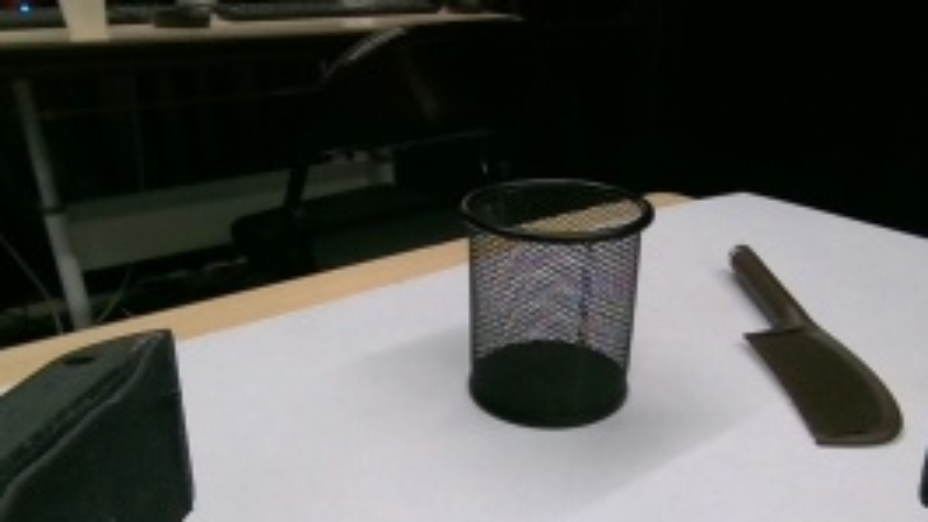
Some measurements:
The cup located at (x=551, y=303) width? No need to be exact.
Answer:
roughly 8 cm
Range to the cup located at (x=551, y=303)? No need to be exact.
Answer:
roughly 34 cm
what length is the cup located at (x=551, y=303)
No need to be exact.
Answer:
roughly 13 cm
